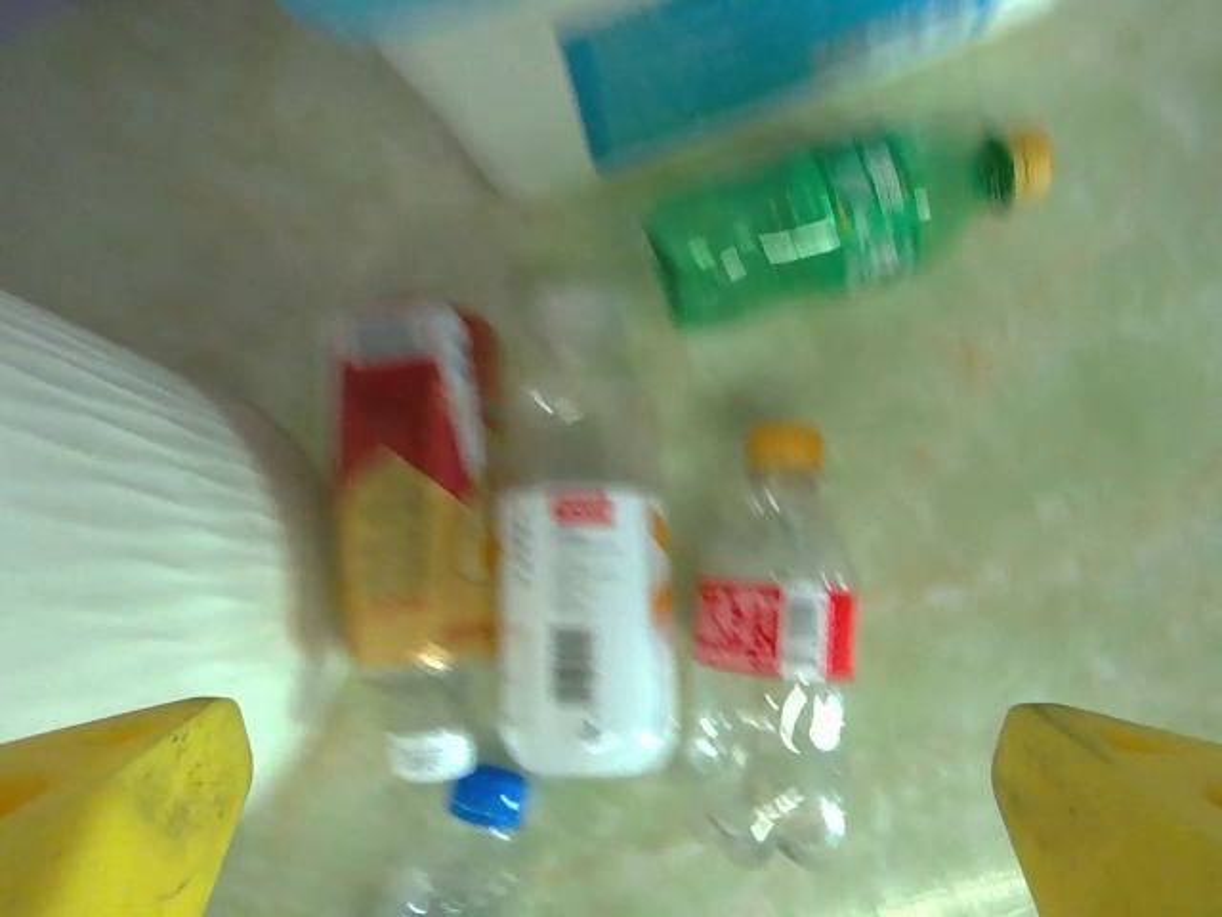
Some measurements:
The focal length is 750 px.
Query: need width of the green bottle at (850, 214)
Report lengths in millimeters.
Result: around 56 mm
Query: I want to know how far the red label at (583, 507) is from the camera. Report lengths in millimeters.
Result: around 271 mm
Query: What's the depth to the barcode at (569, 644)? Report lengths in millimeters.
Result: around 263 mm
